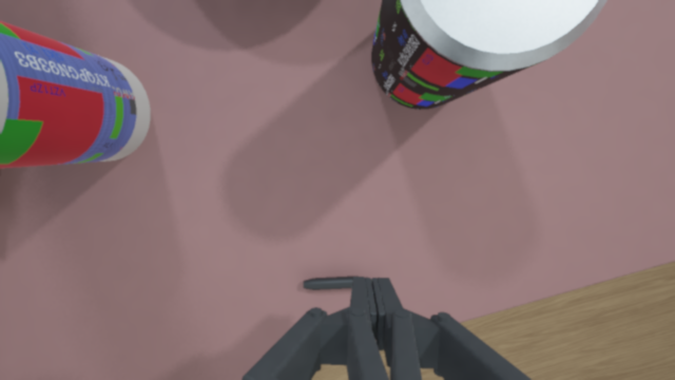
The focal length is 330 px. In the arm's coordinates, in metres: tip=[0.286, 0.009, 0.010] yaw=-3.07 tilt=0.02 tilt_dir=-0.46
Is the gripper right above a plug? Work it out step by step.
Plug: at (329, 283)
Where the gripper would land: (364, 246)
Error right in the image ≈ -0.024 m
Error up in the image ≈ -0.024 m
Image right, in the arm's axes = (cos(yaw), sin(yaw)) = (cos(-3.07), sin(-3.07)) = (-0.997, -0.072)
Image up, in the arm's axes = (-sin(yaw), cos(yaw)) = (0.072, -0.997)
Move = error right × image right + error up × image up = -0.024 × (-0.997, -0.072) + (-0.024) × (0.072, -0.997) = (0.022, 0.026) m
Goal = tip + move = (0.286, 0.009) + (0.022, 0.026) = (0.308, 0.035) m
Length of the move = √(0.022² + 0.026²) = 0.034 m
Lined up (within 0.02 m)? 0.034 ≥ 0.02, so no
